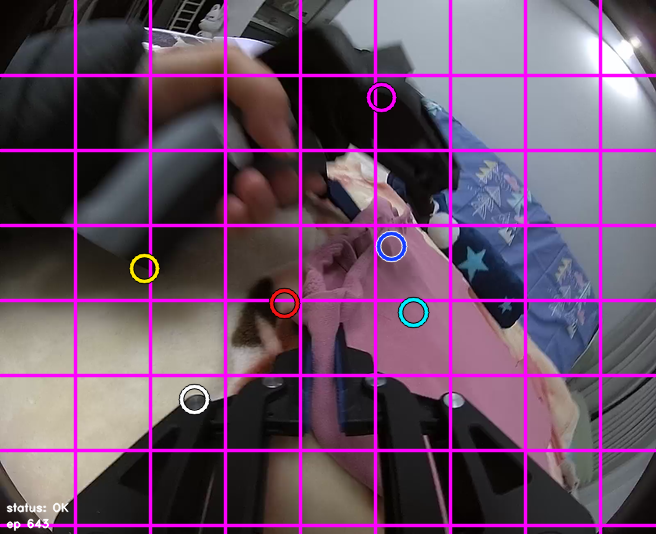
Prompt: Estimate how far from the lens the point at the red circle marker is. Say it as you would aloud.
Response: five inches

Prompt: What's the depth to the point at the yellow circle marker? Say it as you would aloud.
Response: four inches

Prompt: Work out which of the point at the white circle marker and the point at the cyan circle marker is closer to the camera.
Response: the point at the white circle marker

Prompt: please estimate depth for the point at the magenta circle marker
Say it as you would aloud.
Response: four inches

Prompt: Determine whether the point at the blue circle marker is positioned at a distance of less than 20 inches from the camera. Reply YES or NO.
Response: YES

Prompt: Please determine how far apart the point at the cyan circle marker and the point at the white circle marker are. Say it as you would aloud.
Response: seven inches

